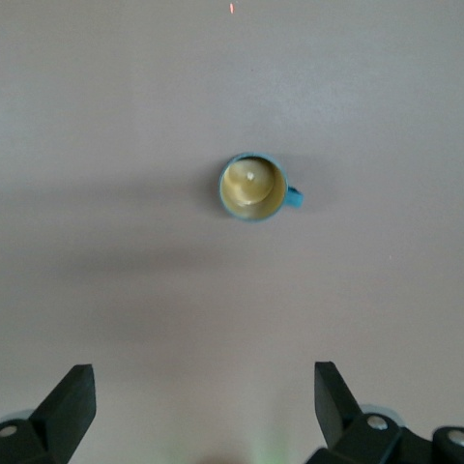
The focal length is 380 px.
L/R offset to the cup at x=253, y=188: right: 49 mm
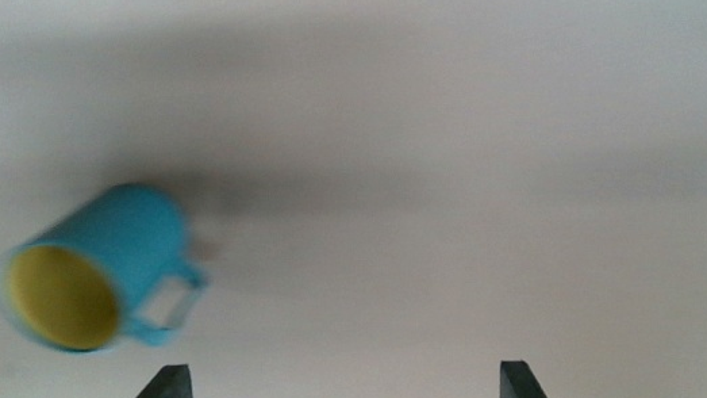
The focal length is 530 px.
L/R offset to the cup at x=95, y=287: left: 168 mm
